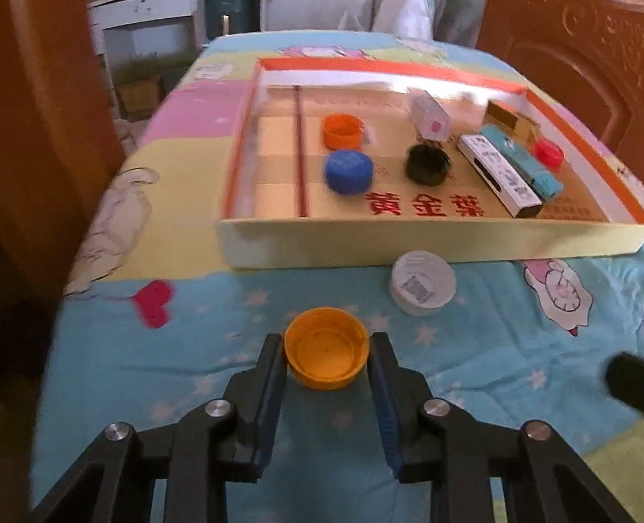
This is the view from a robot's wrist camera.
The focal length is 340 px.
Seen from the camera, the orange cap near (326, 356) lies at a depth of 12 centimeters.
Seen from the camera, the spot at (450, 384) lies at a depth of 13 centimeters.
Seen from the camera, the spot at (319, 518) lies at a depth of 9 centimeters.
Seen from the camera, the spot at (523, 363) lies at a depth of 13 centimeters.
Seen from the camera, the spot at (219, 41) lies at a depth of 46 centimeters.
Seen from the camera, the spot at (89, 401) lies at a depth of 11 centimeters.
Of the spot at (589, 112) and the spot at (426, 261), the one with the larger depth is the spot at (589, 112).
